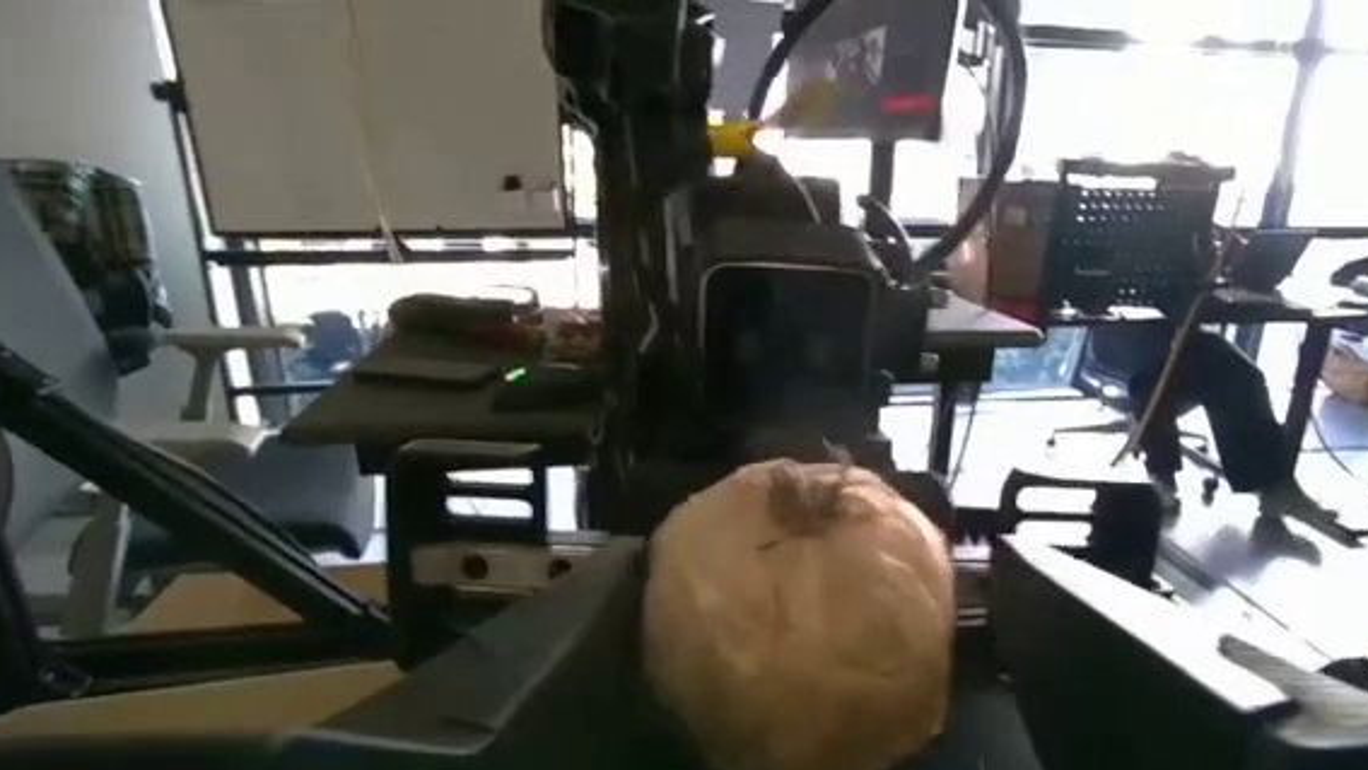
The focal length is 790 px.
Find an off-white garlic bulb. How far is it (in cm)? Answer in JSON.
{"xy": [802, 575], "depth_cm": 9.7}
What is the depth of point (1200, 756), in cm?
6.4
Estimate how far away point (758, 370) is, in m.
0.199
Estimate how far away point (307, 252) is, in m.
2.847
